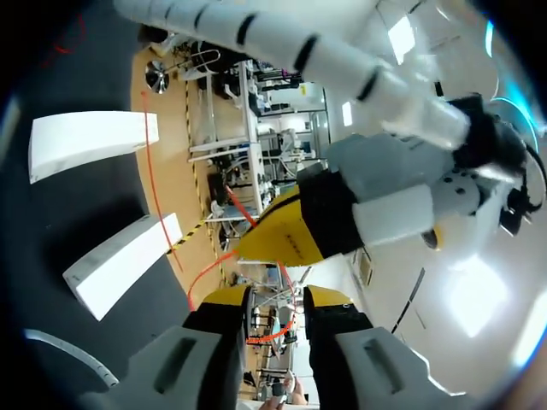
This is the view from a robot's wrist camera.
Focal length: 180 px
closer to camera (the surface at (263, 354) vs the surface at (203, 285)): The surface at (203, 285).
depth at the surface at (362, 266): 12.3 ft.
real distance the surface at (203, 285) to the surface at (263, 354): 10.6 ft.
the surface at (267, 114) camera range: 16.9 ft.
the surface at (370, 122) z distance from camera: 9.2 ft.
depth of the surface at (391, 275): 7.7 ft.
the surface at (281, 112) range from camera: 16.7 ft.
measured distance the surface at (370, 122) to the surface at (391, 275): 9.0 ft.
